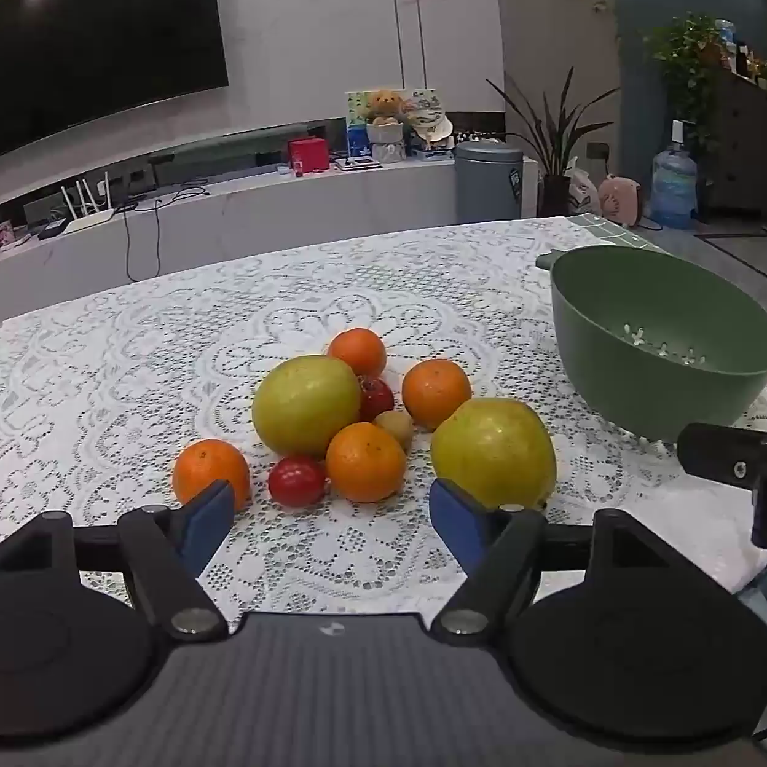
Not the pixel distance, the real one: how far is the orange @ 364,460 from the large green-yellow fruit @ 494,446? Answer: approx. 0.07 m
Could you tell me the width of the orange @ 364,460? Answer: approx. 0.04 m
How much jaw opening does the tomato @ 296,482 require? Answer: approx. 0.03 m
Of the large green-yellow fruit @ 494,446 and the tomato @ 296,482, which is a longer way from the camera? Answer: the tomato
